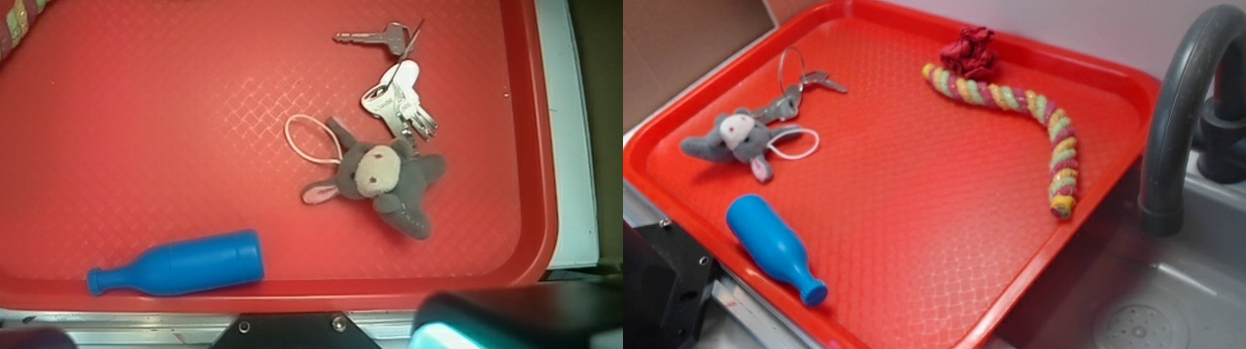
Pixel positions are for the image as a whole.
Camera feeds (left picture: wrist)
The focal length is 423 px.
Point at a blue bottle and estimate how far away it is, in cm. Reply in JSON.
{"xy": [182, 263], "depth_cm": 25.1}
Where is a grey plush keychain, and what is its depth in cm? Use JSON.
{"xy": [382, 175], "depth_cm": 25.8}
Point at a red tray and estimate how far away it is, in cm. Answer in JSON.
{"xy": [162, 155], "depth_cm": 28.1}
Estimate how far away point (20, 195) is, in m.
0.28
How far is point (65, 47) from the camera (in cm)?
28.4
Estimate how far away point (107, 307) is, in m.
0.26
